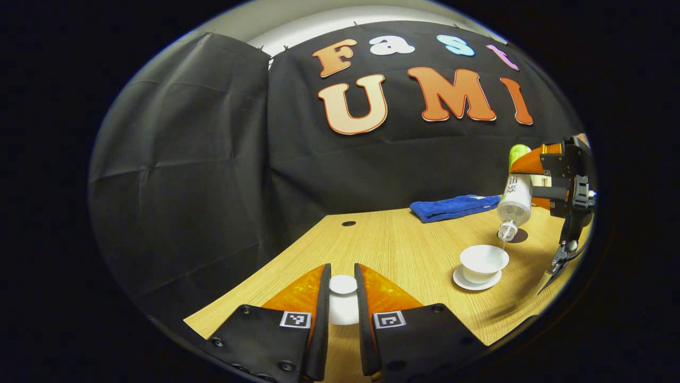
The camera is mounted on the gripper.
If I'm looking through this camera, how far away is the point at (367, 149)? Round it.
Around 71 centimeters

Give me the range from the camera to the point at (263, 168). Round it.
Around 71 centimeters

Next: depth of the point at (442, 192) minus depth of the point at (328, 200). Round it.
Around -20 centimeters

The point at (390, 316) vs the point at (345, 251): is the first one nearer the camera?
Yes

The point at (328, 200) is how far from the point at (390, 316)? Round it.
Around 79 centimeters

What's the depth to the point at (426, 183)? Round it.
Around 66 centimeters

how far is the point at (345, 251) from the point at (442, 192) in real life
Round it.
Around 51 centimeters

